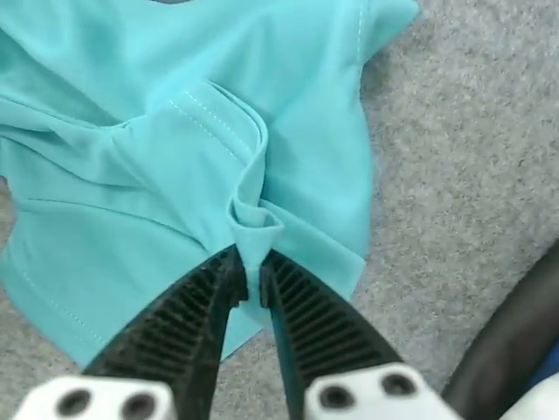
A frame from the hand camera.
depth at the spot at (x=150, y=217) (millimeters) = 176
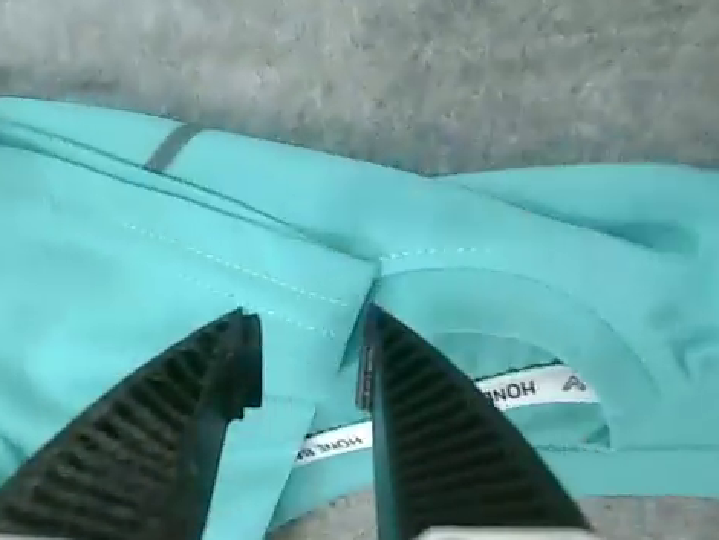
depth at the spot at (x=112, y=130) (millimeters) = 153
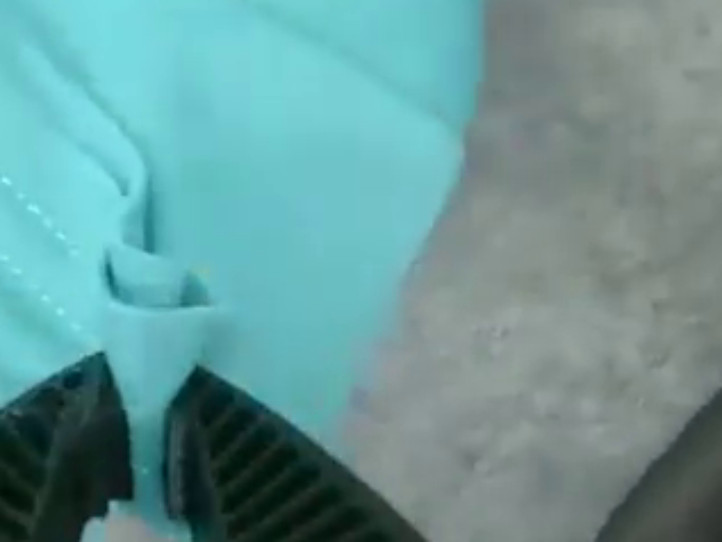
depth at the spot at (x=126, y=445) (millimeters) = 126
